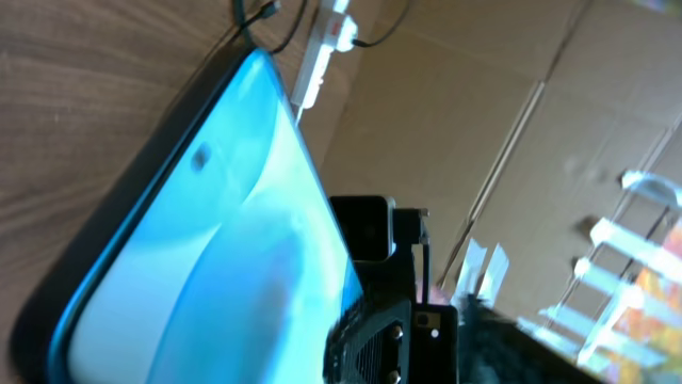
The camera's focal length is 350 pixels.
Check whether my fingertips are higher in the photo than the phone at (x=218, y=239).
No.

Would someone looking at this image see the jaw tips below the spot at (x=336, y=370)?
No.

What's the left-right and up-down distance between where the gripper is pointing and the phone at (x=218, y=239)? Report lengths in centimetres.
Left: 2.2 cm, up: 3.5 cm.

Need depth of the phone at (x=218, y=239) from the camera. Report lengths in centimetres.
6.6 cm.

